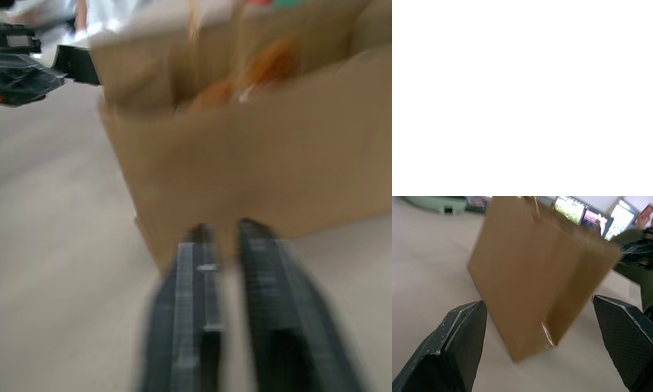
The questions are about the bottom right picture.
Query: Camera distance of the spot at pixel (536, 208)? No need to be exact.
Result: Roughly 16 centimetres from the viewpoint.
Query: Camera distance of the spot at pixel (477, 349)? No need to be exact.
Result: Roughly 8 centimetres from the viewpoint.
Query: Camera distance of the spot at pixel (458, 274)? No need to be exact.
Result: Roughly 27 centimetres from the viewpoint.
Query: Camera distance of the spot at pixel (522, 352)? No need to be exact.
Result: Roughly 18 centimetres from the viewpoint.
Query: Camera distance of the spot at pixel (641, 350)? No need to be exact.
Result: Roughly 6 centimetres from the viewpoint.
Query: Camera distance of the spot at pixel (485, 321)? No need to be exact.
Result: Roughly 10 centimetres from the viewpoint.
